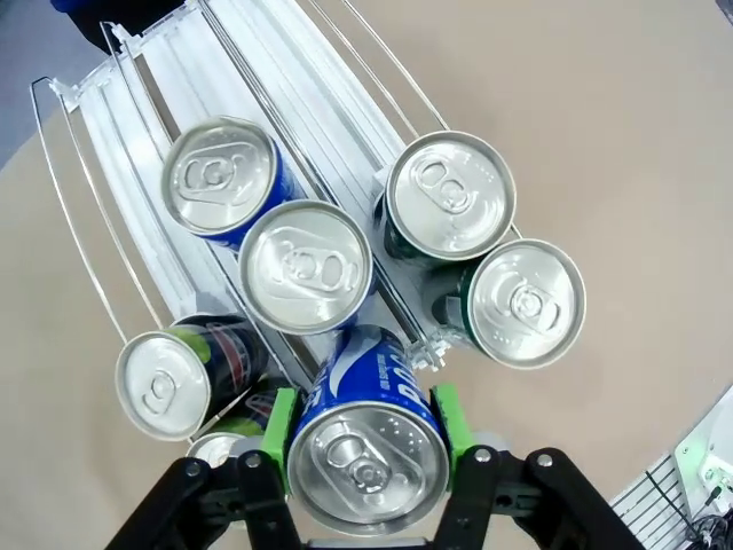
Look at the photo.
In camera coordinates, the blue can at x=367, y=397 has a depth of 11 centimetres.
A straight line from the spot at x=662, y=377 to the dispenser at x=275, y=69 would be 43 centimetres long.
Between the spot at x=129, y=189 and the spot at x=551, y=317, the lens is nearest to the spot at x=551, y=317.
Ranking the spot at x=149, y=322 and the spot at x=698, y=444 by depth, the farther comes out as the spot at x=698, y=444.
The range from the camera to the dispenser at x=275, y=69 is 29 centimetres.
Looking through the camera, the spot at x=662, y=377 is about 30 centimetres away.
Relative to the camera, the spot at x=450, y=53 sits at a depth of 30 centimetres.
